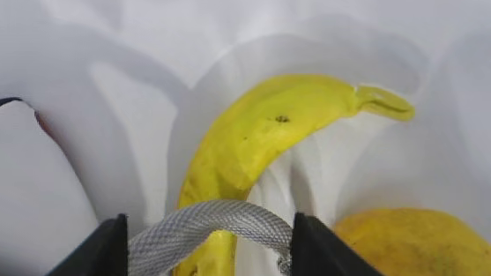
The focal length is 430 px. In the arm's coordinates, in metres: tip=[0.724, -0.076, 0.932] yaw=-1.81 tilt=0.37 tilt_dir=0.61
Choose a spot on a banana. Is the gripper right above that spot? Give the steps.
Banana: at (231, 163)
Going straight down, the gripper lands at: (245, 189)
Error right in the picture ≈ -0.007 m
Error up in the picture ≈ 0.011 m
Picture right, in the arm's axes = (cos(yaw), sin(yaw)) = (cos(-1.81), sin(-1.81)) = (-0.237, -0.972)
Picture up, in the arm's axes = (-sin(yaw), cos(yaw)) = (0.972, -0.237)
Move = error right × picture right + error up × picture up = -0.007 × (-0.237, -0.972) + 0.011 × (0.972, -0.237) = (0.012, 0.004) m
New position = tip + move = (0.724, -0.076) + (0.012, 0.004) = (0.736, -0.072) m
Length of the move = √(0.012² + 0.004²) = 0.013 m
Lined up (within 0.02 m)? 0.013 < 0.02, so yes
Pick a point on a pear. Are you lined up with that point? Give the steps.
Pear: at (420, 261)
Going straight down, the gripper lands at: (245, 189)
Error right in the picture ≈ 0.067 m
Error up in the picture ≈ -0.023 m
Picture right, in the arm's axes = (cos(yaw), sin(yaw)) = (cos(-1.81), sin(-1.81)) = (-0.237, -0.972)
Picture up, in the arm's axes = (-sin(yaw), cos(yaw)) = (0.972, -0.237)
Move = error right × picture right + error up × picture up = 0.067 × (-0.237, -0.972) + (-0.023) × (0.972, -0.237) = (-0.038, -0.060) m
New position = tip + move = (0.724, -0.076) + (-0.038, -0.060) = (0.686, -0.136) m
Length of the move = √((-0.038)² + (-0.060)²) = 0.071 m
Lined up (within 0.02 m)? 0.071 ≥ 0.02, so no
